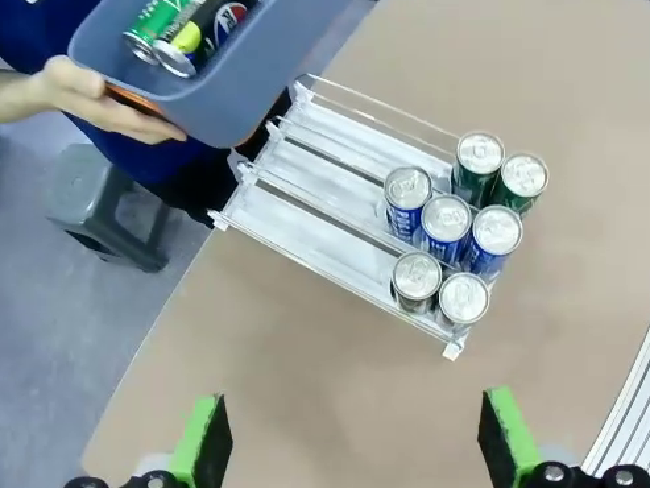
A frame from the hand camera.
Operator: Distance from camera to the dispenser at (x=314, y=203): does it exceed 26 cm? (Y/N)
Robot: Y
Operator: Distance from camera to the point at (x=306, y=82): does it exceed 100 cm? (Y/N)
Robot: Y
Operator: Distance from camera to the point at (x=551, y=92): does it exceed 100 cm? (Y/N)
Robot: N
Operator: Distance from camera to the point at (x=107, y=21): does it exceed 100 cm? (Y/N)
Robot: N
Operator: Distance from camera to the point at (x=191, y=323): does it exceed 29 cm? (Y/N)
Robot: Y
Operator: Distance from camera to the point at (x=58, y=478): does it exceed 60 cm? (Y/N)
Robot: Y
